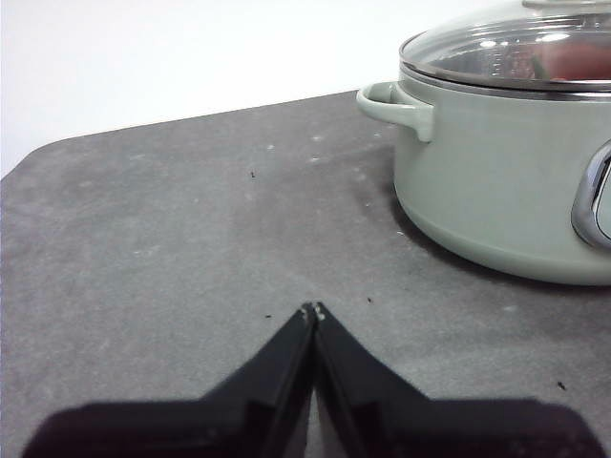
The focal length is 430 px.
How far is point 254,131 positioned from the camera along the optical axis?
0.651m

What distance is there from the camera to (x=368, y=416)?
6.2 centimetres

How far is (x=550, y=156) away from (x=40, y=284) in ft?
1.304

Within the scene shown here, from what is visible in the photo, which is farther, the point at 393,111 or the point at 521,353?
the point at 393,111

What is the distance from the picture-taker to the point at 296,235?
0.394 metres

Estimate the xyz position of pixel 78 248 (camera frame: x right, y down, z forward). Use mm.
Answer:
(-224, 18, 417)

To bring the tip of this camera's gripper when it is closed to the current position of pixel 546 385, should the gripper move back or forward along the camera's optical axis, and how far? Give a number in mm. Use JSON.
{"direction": "forward", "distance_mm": 103}

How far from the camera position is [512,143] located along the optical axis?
0.812 feet

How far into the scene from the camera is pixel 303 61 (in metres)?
0.741

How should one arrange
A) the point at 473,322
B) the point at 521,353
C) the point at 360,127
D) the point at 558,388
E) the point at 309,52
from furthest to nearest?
the point at 309,52 > the point at 360,127 > the point at 473,322 > the point at 521,353 > the point at 558,388

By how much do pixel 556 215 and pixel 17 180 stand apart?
0.640 meters

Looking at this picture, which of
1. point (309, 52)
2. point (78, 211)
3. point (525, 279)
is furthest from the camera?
point (309, 52)

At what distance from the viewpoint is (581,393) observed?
23.0cm

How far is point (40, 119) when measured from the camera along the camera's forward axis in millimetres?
706

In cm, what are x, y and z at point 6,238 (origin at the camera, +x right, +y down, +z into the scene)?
(-31.9, 0.9, 45.3)

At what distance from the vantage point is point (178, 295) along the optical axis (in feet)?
1.116

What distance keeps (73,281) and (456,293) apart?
31.2 cm

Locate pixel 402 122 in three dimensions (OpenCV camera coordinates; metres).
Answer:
(0.060, -0.071, 0.288)

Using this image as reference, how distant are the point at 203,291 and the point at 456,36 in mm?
306

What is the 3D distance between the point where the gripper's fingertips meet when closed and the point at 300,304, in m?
0.184

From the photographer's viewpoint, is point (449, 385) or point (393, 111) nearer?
point (449, 385)

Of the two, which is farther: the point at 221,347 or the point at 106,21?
the point at 106,21

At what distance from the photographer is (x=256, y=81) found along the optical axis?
0.741m

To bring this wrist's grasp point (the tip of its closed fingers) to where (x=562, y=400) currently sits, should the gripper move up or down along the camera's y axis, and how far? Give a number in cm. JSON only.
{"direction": "down", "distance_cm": 6.3}

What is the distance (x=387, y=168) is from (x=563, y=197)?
257 millimetres

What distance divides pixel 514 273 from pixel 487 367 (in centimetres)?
7.5

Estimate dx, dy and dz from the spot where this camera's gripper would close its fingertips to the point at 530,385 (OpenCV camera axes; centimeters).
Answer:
(11.9, 5.8, 10.5)
